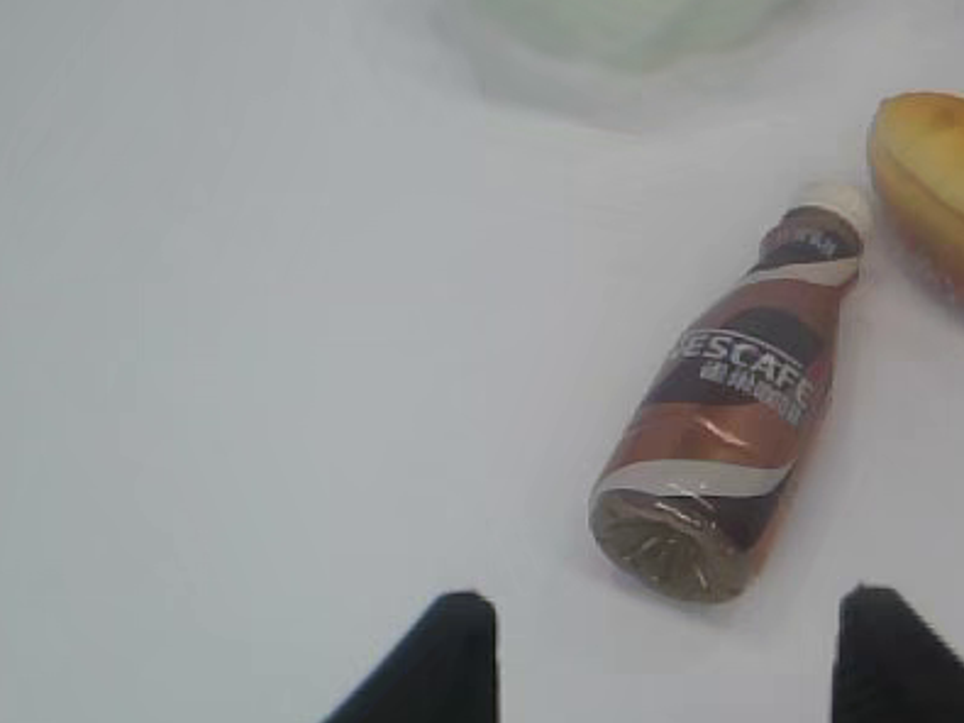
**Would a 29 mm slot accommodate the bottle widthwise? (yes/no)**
no

